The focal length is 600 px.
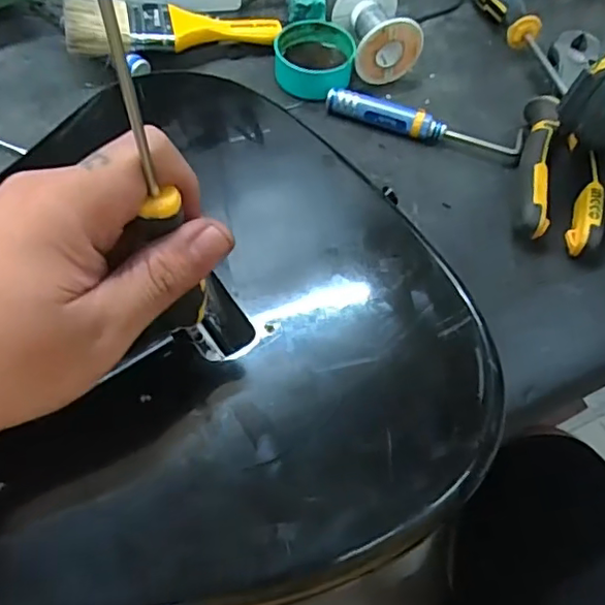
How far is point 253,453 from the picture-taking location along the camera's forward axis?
0.818 ft

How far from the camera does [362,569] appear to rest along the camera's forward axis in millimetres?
236

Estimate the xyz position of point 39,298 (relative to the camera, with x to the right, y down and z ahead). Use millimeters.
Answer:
(-89, -1, 201)

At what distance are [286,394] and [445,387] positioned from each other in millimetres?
73

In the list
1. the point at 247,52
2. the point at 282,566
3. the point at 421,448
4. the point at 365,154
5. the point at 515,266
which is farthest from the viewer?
the point at 247,52

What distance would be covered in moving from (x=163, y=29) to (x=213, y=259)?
285mm

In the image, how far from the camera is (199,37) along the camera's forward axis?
452 mm

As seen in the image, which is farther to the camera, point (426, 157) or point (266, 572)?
point (426, 157)

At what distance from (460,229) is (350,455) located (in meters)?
0.21

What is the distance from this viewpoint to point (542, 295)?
0.38 meters

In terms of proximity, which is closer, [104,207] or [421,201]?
[104,207]

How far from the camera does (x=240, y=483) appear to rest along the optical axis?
0.24 metres

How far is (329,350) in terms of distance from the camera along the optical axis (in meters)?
0.28

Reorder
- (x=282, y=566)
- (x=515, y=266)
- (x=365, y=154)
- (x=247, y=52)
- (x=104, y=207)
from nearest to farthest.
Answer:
(x=104, y=207)
(x=282, y=566)
(x=515, y=266)
(x=365, y=154)
(x=247, y=52)

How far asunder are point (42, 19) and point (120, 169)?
14.09 inches

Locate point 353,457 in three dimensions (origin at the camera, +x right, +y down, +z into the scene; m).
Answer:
(0.021, 0.065, 0.250)

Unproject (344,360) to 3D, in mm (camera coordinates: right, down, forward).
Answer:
(19, 27, 275)

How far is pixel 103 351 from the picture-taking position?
0.714 ft

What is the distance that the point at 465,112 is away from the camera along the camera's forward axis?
461mm

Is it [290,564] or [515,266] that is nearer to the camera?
[290,564]

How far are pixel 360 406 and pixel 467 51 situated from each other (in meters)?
0.37

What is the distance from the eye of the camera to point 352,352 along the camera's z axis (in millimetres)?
278

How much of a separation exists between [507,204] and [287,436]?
24.9 centimetres
